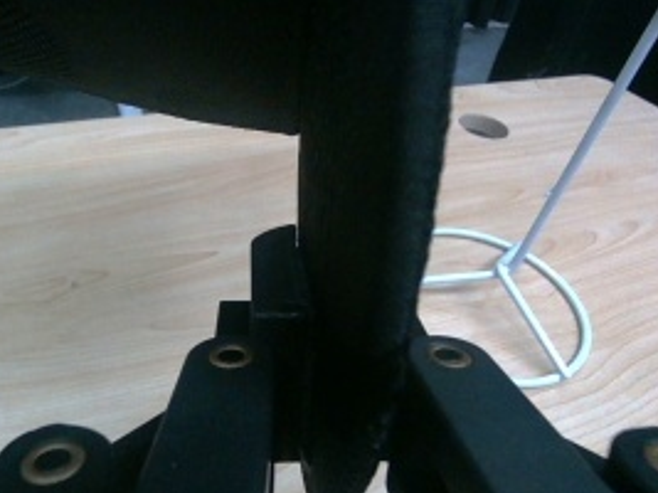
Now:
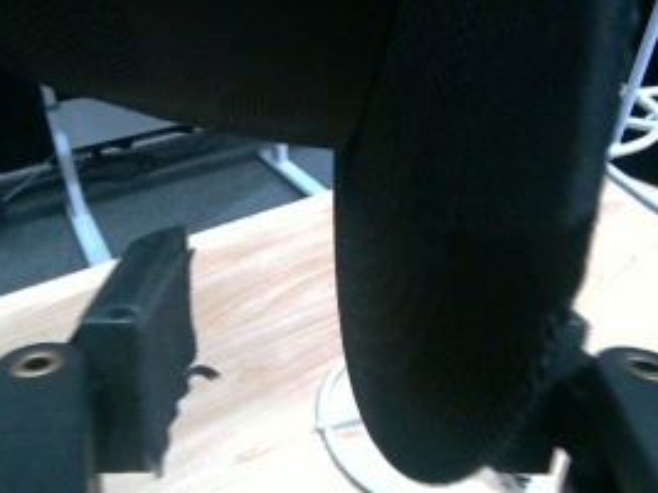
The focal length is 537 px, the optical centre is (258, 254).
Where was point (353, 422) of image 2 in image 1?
hidden
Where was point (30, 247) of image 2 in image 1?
[72, 115]
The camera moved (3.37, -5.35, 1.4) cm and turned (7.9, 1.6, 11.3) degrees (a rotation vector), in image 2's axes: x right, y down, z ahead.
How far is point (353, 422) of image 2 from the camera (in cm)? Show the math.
Match in image 1: hidden, so can't triangulate
Depth ≈ 33.1 cm
